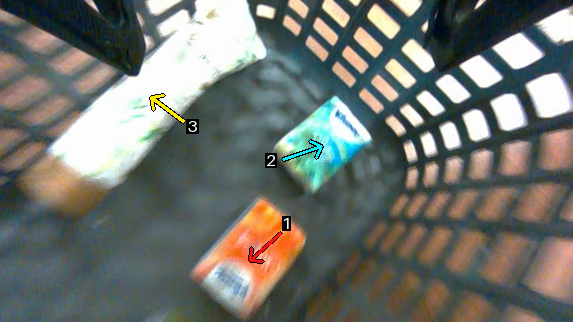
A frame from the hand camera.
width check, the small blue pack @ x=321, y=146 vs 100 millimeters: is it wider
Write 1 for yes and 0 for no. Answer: 0
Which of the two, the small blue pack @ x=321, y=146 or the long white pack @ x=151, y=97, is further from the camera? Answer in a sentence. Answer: The more distant is the small blue pack.
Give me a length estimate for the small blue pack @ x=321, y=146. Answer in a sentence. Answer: It's about 77 millimeters long.
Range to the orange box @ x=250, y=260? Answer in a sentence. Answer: It's about 219 millimeters away.
